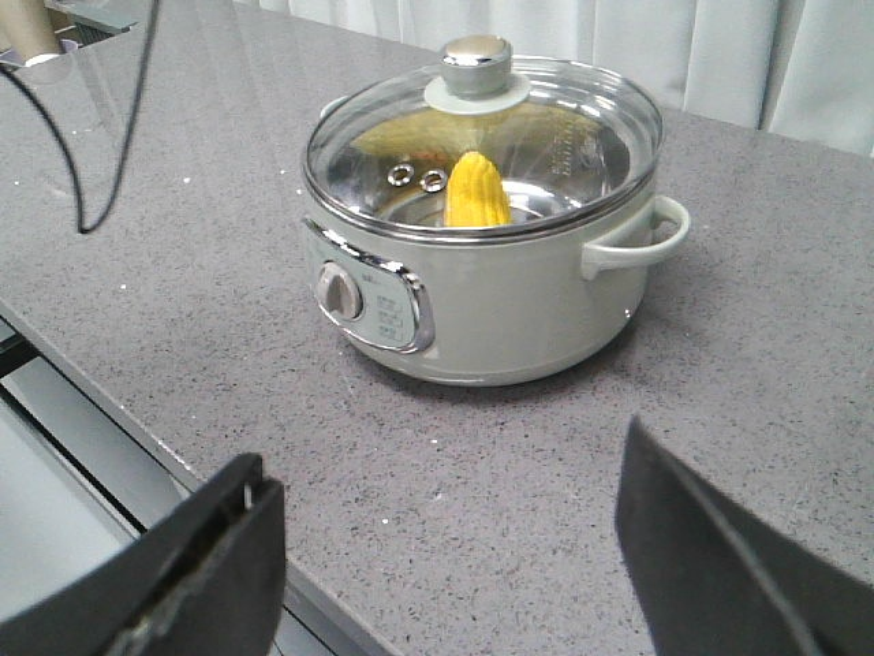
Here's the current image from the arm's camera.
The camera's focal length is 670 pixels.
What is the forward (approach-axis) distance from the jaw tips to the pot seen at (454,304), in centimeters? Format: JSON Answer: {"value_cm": 27.0}
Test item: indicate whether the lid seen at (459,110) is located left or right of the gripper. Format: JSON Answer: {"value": "right"}
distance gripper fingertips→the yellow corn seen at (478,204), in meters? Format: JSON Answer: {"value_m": 0.377}
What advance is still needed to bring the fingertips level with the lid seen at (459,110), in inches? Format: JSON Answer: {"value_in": 13.2}
